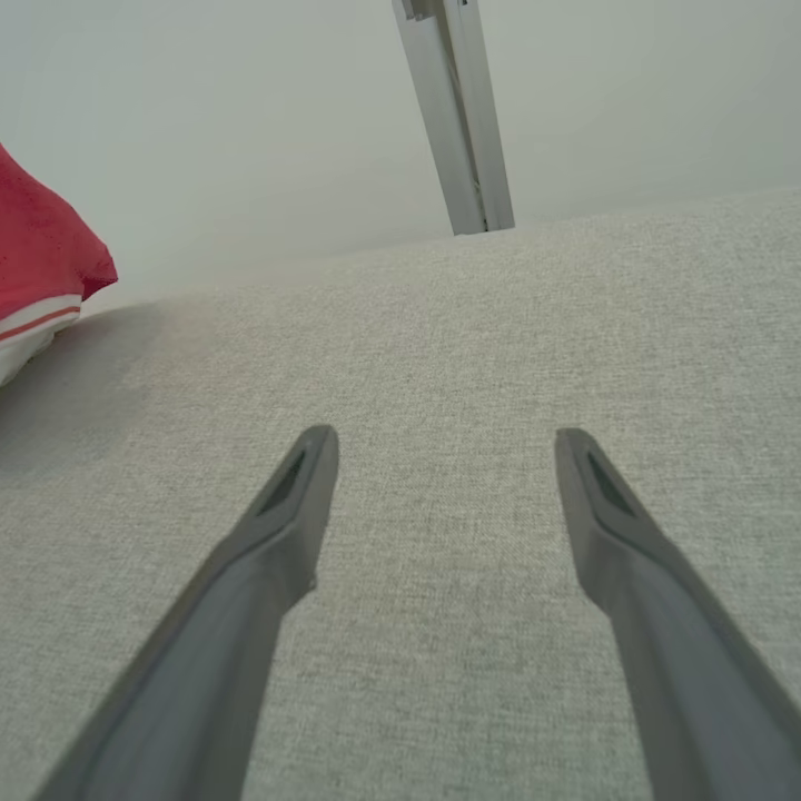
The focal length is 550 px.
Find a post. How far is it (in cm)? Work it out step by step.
Location: (456, 111)
Edges: (423, 119), (495, 107)
Span in pixels = sqrt((495 - 423)^2 + (119 - 107)^2) = 73 px
Real span ≈ 7.7 cm
Distance from the camera = focal length * real span / span in pixels = 550 * 7.7 / 73 = 58.0 cm
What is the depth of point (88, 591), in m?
0.195
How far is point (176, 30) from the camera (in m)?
0.573
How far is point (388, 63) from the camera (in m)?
0.560
